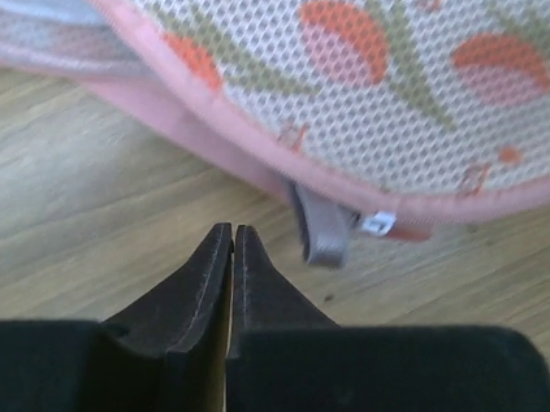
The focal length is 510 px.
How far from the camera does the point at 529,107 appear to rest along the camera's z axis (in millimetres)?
150

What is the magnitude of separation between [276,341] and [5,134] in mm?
189

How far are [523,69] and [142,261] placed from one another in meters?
0.150

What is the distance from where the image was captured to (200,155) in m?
0.198

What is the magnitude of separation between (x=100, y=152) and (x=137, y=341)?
139mm

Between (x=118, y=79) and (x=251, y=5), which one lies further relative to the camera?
(x=118, y=79)

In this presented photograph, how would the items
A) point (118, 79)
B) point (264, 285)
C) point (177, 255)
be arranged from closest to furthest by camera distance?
point (264, 285) → point (118, 79) → point (177, 255)

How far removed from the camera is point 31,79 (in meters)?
0.187

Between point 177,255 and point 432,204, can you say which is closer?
point 432,204

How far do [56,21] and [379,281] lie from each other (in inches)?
6.15

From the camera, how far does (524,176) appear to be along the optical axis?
0.150 meters

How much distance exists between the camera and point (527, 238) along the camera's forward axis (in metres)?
0.222

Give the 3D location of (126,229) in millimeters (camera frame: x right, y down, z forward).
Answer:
(-59, 9, 199)

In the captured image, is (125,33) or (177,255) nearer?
(125,33)

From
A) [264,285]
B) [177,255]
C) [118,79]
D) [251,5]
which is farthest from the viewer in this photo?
[177,255]

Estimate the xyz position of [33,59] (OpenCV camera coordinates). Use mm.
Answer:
(-80, -48, 162)

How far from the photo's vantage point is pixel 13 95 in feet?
0.614

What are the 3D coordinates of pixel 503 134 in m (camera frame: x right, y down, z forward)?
(0.066, -0.021, 0.147)

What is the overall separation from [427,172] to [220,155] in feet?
0.271

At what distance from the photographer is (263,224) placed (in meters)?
0.206

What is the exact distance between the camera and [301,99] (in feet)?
0.468

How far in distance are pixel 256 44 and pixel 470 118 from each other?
6.4 cm

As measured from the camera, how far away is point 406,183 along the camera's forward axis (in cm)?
14.7
